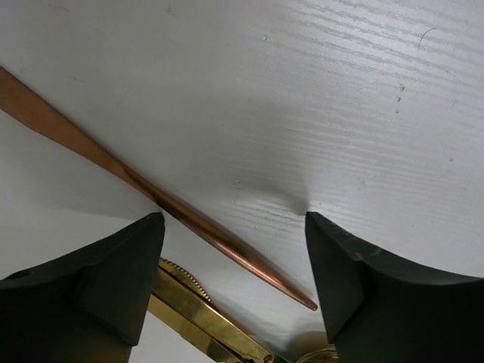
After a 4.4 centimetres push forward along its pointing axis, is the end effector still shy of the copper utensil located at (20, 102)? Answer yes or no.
No.
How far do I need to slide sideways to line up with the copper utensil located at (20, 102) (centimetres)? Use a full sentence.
Measured left/right from the fingertips, the copper utensil located at (20, 102) sits 8.6 centimetres to the left.
